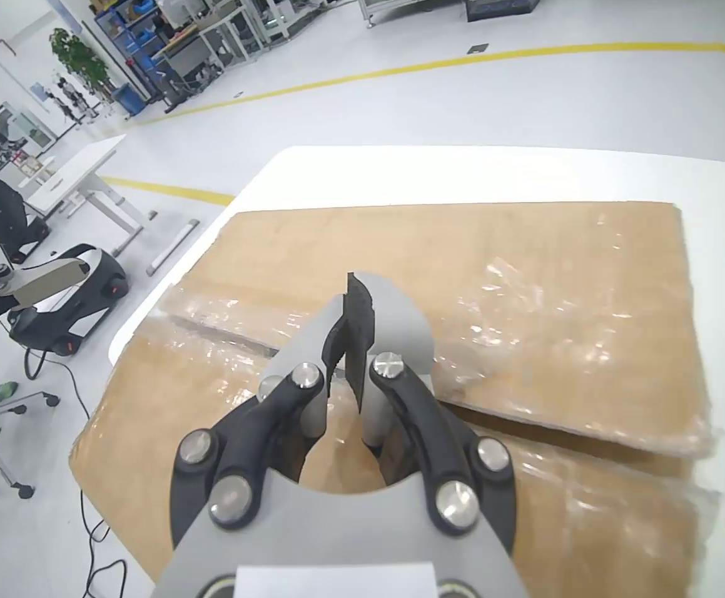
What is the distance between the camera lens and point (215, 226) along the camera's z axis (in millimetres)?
624

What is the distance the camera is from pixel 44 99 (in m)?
4.325

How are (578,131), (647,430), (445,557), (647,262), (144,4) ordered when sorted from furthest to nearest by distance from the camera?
(144,4) > (578,131) > (647,262) > (647,430) > (445,557)

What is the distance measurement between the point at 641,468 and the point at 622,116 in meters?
1.644

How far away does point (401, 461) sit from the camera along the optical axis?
7.8 centimetres

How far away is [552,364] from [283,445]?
0.101m

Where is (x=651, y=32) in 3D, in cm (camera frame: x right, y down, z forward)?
(147.7, -135.5, 135.1)

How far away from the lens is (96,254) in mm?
1652

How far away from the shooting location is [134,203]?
2576mm

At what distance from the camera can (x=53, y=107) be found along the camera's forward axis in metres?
4.460

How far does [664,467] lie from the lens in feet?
0.300

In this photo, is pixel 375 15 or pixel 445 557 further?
pixel 375 15

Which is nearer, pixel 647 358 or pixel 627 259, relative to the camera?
pixel 647 358

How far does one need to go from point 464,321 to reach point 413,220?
0.079m

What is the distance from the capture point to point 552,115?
51.08 inches

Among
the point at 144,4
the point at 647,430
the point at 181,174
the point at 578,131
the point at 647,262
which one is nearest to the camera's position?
the point at 647,430

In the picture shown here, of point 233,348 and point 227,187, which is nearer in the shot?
point 233,348

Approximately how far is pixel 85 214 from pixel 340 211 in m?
3.906

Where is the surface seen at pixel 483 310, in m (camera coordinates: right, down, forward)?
(0.054, 0.005, 0.137)

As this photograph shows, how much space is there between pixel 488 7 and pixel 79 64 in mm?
6006

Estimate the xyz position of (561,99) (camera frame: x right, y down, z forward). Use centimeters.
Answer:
(91.0, -91.1, 132.4)

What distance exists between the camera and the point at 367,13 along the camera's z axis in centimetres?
265.9

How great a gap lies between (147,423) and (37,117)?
24.424 ft
